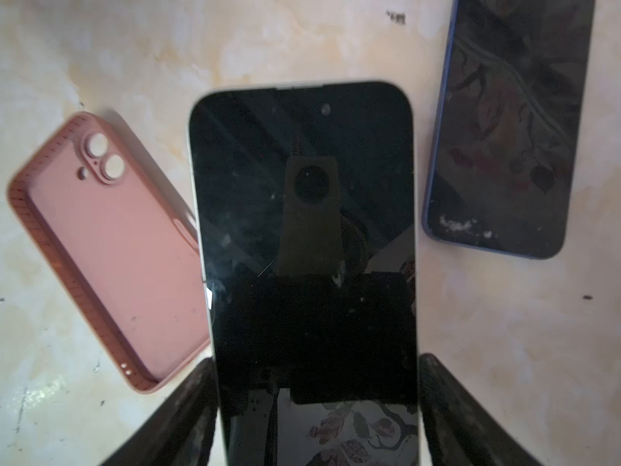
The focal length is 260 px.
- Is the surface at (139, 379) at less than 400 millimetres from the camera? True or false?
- true
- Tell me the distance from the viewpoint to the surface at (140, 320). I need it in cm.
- 16.0 centimetres
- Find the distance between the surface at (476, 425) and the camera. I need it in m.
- 0.063 metres
